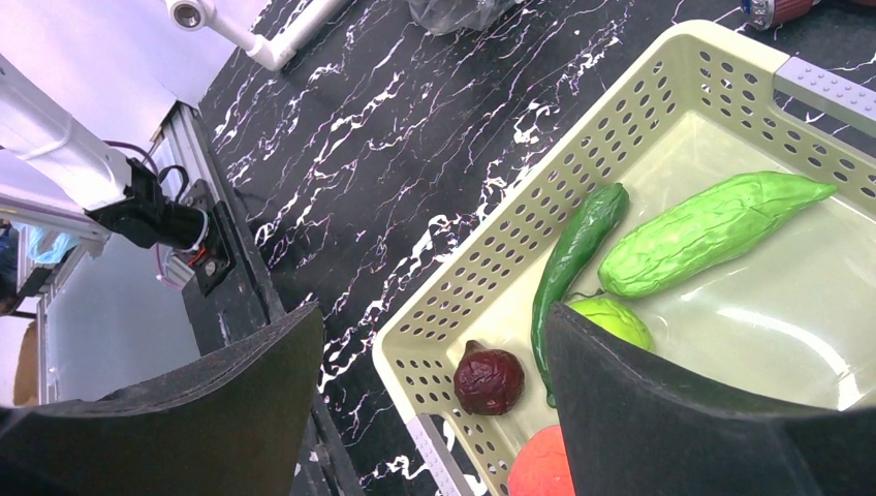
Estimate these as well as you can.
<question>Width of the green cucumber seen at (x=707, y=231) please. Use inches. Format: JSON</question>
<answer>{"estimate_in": 1.7}</answer>
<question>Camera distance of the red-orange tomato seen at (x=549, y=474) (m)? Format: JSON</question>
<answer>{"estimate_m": 0.255}</answer>
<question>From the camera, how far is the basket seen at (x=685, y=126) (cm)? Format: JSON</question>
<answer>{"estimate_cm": 31.8}</answer>
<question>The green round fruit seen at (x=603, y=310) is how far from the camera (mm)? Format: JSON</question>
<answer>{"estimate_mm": 265}</answer>
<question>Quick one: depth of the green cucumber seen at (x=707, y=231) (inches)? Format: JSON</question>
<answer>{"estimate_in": 10.1}</answer>
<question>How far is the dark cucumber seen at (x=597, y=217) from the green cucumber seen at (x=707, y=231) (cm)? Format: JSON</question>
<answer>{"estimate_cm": 7.0}</answer>
